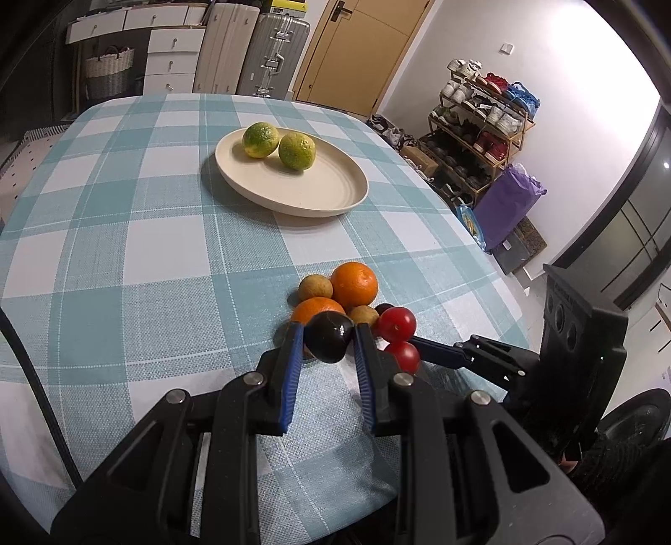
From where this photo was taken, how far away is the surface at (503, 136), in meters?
approx. 1.50 m
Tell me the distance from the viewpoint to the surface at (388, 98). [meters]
approx. 2.99 m
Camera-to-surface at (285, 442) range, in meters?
approx. 0.17 m
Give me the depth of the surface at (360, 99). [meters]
approx. 2.89 m
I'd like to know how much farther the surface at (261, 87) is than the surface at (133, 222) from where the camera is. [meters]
approx. 1.32 m
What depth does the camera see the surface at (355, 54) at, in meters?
approx. 2.32 m
